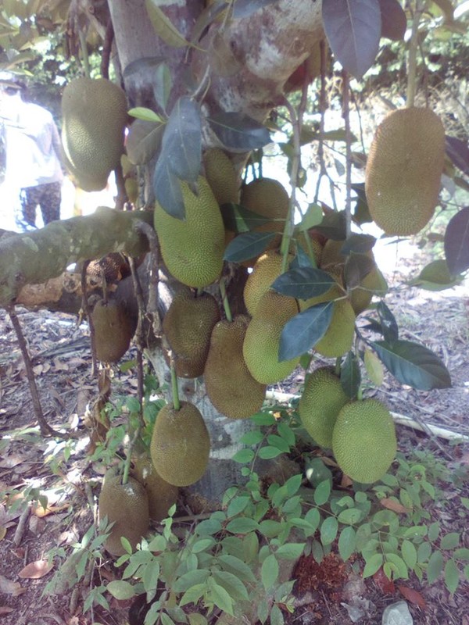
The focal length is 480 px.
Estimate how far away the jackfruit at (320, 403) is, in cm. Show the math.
Edges: (334, 370), (310, 437)
True size ≈ 13.1 cm
Size in pixels = √((334 - 310)² + (437 - 370)²) = 71 px
Depth = focal length · true size / size in pixels = 480 · 13.1 / 71 = 88.6 cm
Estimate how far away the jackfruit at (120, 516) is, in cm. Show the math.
Edges: (115, 475), (121, 555)
True size ≈ 17.0 cm
Size in pixels = √((121 - 115)² + (555 - 475)²) = 80 px
Depth = focal length · true size / size in pixels = 480 · 17.0 / 80 = 102.0 cm
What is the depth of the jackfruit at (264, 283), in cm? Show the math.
Edges: (281, 254), (245, 307)
True size ≈ 10.2 cm
Size in pixels = √((281 - 245)² + (307 - 254)²) = 64 px
Depth = focal length · true size / size in pixels = 480 · 10.2 / 64 = 76.5 cm
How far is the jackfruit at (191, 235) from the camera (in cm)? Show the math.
Edges: (182, 184), (207, 287)
True size ≈ 17.0 cm
Size in pixels = √((207 - 182)² + (287 - 184)²) = 106 px
Depth = focal length · true size / size in pixels = 480 · 17.0 / 106 = 77.0 cm
